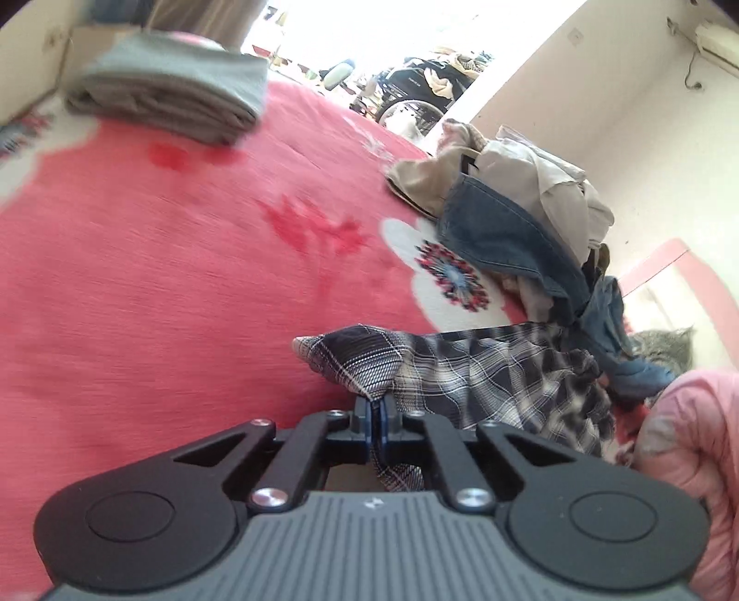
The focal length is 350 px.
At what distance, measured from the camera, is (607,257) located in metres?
0.609

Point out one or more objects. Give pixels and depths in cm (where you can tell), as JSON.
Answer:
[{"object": "plaid shirt", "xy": [485, 375]}, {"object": "bed", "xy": [161, 259], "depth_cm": 20.2}]

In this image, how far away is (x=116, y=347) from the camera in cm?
15.1

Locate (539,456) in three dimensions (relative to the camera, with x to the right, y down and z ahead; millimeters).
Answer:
(44, 37, 79)

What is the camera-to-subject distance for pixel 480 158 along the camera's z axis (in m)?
0.507

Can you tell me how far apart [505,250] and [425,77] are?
1.808 m

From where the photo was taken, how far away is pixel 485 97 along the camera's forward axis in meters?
1.506

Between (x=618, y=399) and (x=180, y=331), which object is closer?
(x=180, y=331)

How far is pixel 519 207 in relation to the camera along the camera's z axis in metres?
0.480

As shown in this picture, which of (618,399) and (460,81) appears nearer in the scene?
(618,399)

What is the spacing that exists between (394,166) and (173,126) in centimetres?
37.0

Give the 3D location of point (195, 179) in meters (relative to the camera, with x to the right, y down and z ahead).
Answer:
(-0.160, -0.124, 0.266)

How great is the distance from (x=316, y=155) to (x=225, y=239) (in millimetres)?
256

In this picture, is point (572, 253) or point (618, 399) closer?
point (572, 253)

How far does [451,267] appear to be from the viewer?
18.56 inches

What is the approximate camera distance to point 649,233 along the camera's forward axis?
4.319 feet

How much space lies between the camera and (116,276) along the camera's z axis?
0.173 metres

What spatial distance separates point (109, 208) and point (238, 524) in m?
0.250
